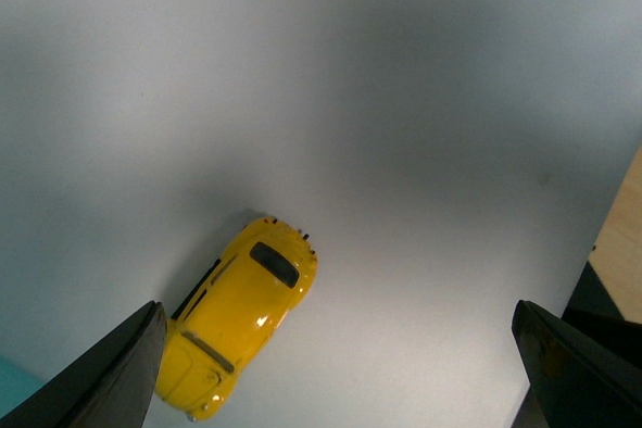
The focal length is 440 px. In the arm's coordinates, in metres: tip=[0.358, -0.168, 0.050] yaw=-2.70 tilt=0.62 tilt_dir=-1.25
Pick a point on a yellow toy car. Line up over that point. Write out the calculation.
Yellow toy car: at (235, 317)
Going straight down, the gripper lands at: (293, 279)
Gap right in the picture: about -0.026 m
Gap up in the picture: about -0.017 m
Picture right, in the arm's axes = (cos(yaw), sin(yaw)) = (cos(-2.70), sin(-2.70)) = (-0.904, -0.427)
Picture up, in the arm's axes = (-sin(yaw), cos(yaw)) = (0.427, -0.904)
Move = gap right * picture right + gap up * picture up = -0.026 * (-0.904, -0.427) + (-0.017) * (0.427, -0.904) = (0.016, 0.026) m
Target = tip + move = (0.358, -0.168) + (0.016, 0.026) = (0.374, -0.142) m
Distance to move = sqrt(0.016^2 + 0.026^2) = 0.031 m
Lined up before the move (within 0.02 m)? 0.031 >= 0.02, so no
